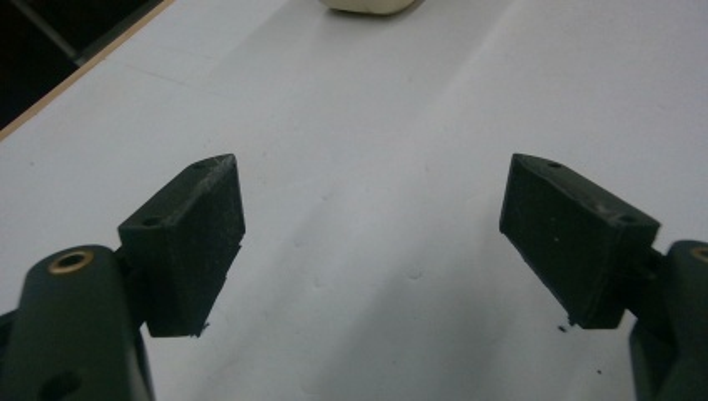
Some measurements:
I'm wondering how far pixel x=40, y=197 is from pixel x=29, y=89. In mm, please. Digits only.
1420
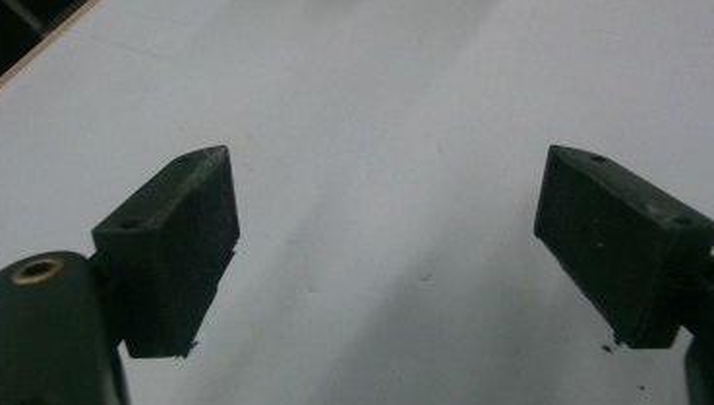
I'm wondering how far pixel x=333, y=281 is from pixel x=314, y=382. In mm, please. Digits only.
30
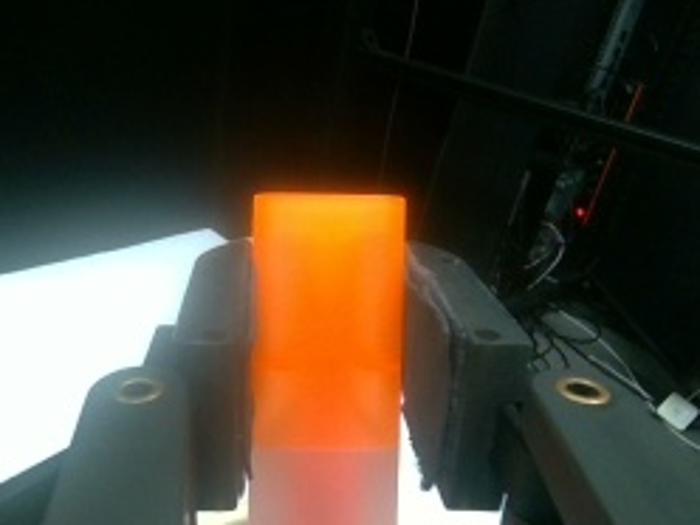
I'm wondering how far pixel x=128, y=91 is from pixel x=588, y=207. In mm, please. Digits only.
1391
